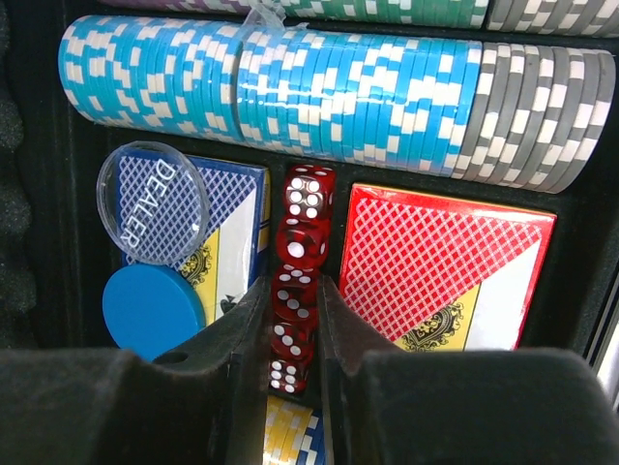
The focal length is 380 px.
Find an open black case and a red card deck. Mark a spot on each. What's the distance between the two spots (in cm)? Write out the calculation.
Open black case: at (53, 184), depth ≈ 15.1 cm
Red card deck: at (445, 262), depth ≈ 12.8 cm
Difference in the image plane ≈ 15.2 cm
Depth difference = 15.1 - 12.8 = 2.3 cm
Distance = √(difference in the image plane² + depth difference²) = √(15.2² + 2.3²) = 15.4 cm
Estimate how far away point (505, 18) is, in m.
0.10
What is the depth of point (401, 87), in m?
0.10
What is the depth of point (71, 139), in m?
0.14
